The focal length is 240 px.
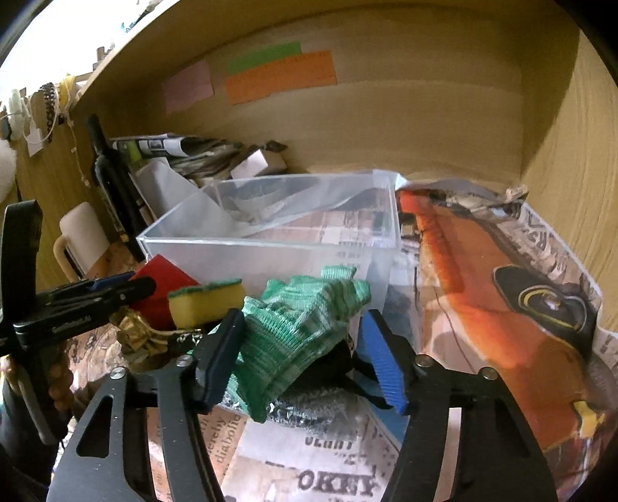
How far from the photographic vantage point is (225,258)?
0.195m

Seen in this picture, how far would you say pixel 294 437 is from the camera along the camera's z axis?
0.118 m

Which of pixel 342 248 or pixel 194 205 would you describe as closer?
pixel 342 248

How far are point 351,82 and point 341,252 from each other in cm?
30.4

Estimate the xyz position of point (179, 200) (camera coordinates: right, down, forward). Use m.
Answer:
(-0.207, -0.092, 0.353)

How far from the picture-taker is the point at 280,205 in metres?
0.356

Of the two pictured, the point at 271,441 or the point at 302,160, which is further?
the point at 302,160

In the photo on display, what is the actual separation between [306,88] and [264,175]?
167mm

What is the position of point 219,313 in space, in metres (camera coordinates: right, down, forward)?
(-0.065, 0.045, 0.173)

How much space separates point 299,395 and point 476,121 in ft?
1.365

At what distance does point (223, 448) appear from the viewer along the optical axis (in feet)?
0.372

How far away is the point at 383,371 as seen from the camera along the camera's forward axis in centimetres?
8.2

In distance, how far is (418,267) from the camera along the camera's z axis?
231mm

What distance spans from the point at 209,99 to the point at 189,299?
0.420 metres

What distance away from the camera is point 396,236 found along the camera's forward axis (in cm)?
15.9

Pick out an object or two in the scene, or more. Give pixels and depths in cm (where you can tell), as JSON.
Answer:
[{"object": "green knit cloth", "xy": [301, 328], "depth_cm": 10.5}, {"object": "clear bin", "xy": [270, 247]}]

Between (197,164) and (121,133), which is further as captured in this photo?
(121,133)

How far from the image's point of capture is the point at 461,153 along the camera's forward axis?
0.966ft
